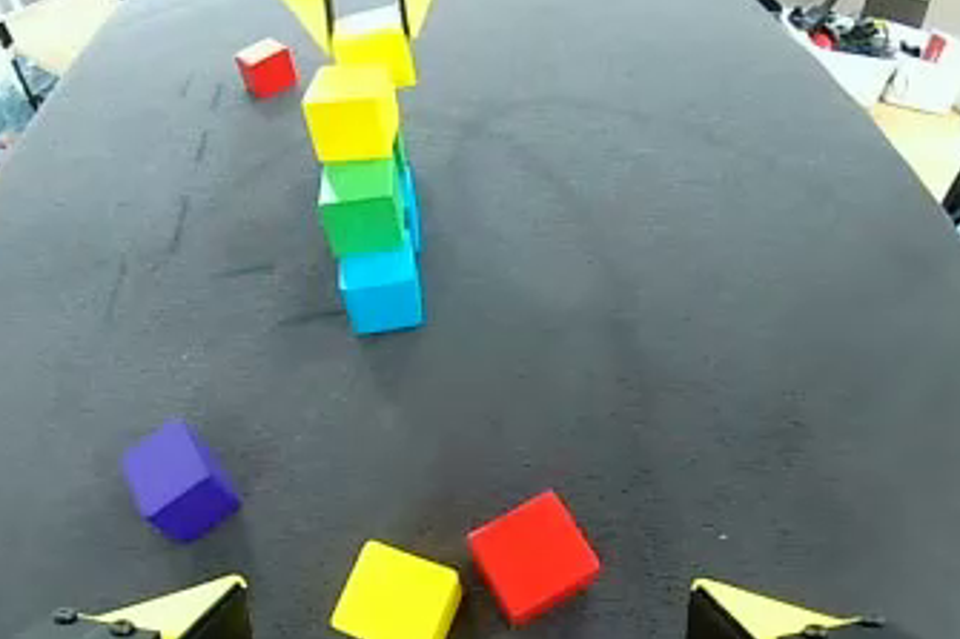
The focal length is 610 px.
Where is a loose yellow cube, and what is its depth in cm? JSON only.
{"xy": [396, 603], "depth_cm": 17.2}
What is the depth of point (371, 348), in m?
0.256
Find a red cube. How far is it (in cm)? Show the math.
Pixel: (528, 554)
Edges: (484, 586), (580, 529)
Apparent size = √((580 − 484)² + (586 − 529)²) = 112 px
Actual size ≈ 3.4 cm
Distance from the camera = focal length × actual size ÷ apparent size = 610 × 3.4 ÷ 112 = 18.5 cm
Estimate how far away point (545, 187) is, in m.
0.304
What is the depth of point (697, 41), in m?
0.394
